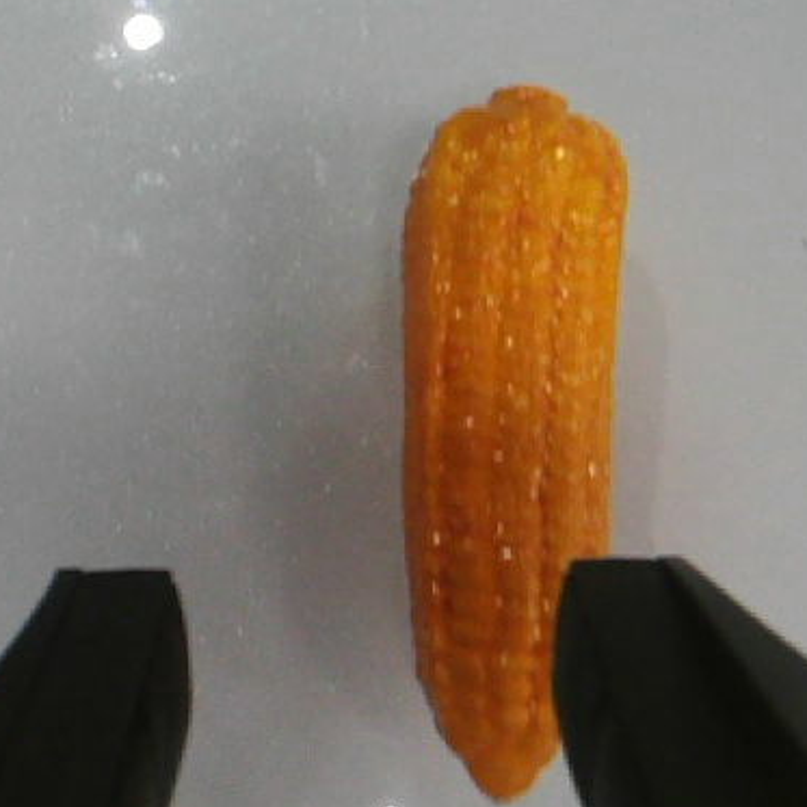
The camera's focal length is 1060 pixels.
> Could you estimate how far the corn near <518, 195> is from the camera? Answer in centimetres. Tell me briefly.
In camera coordinates, the corn near <518, 195> has a depth of 20.5 cm.
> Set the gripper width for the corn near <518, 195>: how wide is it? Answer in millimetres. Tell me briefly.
The physical width of the corn near <518, 195> comes out to 39 mm.
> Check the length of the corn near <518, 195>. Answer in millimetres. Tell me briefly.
Measured along its longest side, the corn near <518, 195> is about 139 mm.
